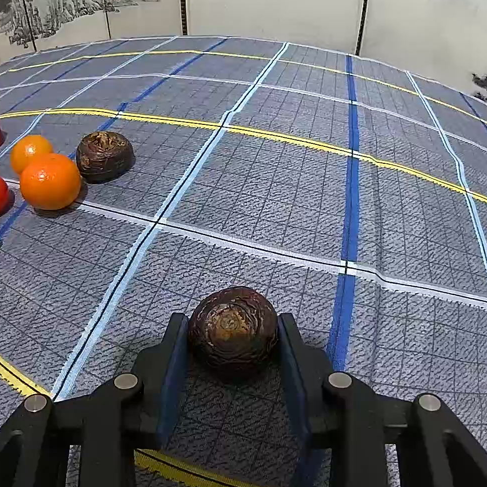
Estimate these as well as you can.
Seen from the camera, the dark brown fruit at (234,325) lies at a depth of 4 inches.
